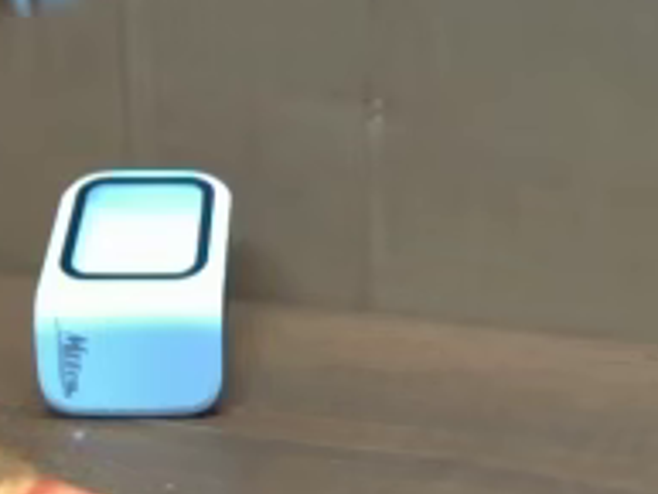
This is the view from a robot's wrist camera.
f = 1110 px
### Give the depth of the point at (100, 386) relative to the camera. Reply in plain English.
About 52.4 cm.

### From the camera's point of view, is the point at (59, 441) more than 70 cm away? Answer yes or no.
no

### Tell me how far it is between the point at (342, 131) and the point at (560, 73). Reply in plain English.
Just about 12.4 cm.

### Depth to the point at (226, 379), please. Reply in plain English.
Close to 57.3 cm.

